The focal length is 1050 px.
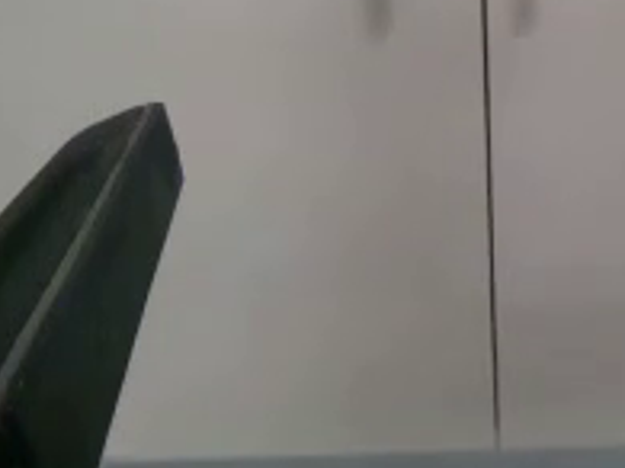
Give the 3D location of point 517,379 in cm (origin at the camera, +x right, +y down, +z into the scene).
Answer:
(16.2, 11.5, 80.4)

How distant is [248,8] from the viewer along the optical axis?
597 mm

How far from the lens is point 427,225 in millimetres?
699

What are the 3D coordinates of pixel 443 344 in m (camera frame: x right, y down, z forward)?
(0.101, 0.084, 0.781)

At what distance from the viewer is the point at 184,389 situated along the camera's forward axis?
2.749ft

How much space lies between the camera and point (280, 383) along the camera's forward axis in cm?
82.8

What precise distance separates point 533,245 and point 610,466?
1.131 feet

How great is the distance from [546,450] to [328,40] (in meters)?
0.44

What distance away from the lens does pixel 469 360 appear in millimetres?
790

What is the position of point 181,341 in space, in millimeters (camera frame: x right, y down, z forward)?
(-92, 79, 799)

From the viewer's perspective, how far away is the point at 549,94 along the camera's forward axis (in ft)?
2.01

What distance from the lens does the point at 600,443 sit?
851 millimetres

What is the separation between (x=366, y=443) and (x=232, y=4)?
41.9cm

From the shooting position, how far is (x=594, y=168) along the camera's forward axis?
2.126ft

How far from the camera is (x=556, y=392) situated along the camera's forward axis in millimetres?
810
